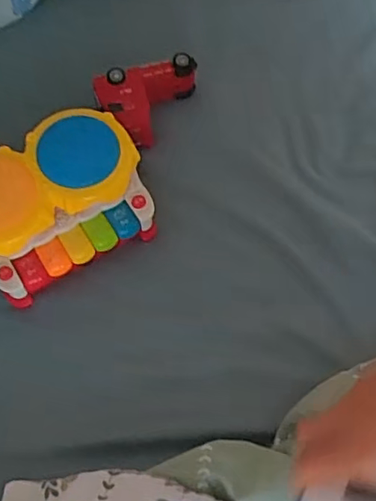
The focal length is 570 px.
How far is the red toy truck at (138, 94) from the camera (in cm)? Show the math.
Opposite edges: (121, 125), (191, 56)
True size ≈ 11.1 cm
Size in the image = sqrt((191 - 121)^2 + (125 - 56)^2) = 98 px
Distance = focal length * true size / size in the image = 570 * 11.1 / 98 = 64.6 cm
